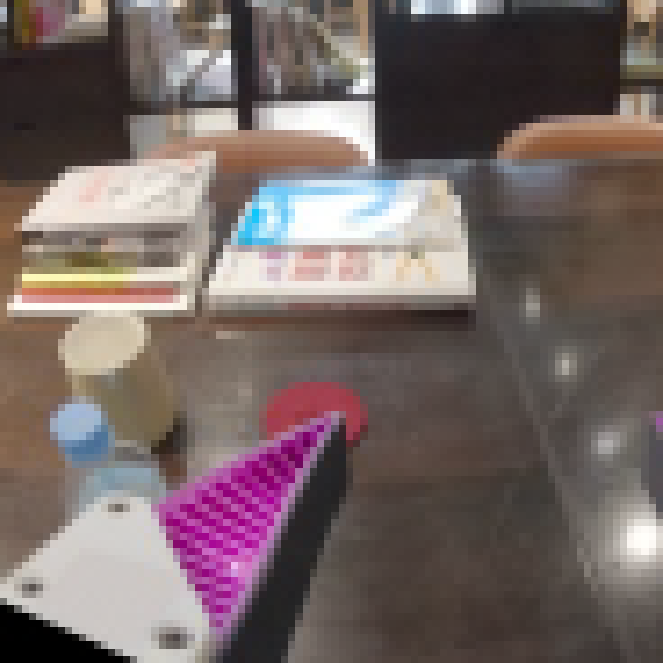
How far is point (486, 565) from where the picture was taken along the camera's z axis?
0.41 m

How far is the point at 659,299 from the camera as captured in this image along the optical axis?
62.4cm

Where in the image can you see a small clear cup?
(104,435)

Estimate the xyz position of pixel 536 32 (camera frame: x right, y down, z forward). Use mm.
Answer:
(560, -834, 1557)

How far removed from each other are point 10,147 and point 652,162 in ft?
6.04

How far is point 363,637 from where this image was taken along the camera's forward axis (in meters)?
0.38

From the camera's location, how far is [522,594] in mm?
388

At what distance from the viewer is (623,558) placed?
393 millimetres

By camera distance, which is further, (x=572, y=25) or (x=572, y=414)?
(x=572, y=25)

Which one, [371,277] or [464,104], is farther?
[464,104]

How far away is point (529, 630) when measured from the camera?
0.36 metres

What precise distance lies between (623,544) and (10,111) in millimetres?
1972

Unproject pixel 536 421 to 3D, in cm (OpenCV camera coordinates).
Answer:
(16.9, 8.1, 51.5)

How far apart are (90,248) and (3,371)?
18.4 centimetres

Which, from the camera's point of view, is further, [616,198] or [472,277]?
[616,198]

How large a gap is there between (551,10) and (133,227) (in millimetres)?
1403

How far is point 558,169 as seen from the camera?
917mm

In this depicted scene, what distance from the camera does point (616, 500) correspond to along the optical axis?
0.43 meters

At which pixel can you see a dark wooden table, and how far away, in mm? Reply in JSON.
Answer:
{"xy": [580, 349], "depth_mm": 580}
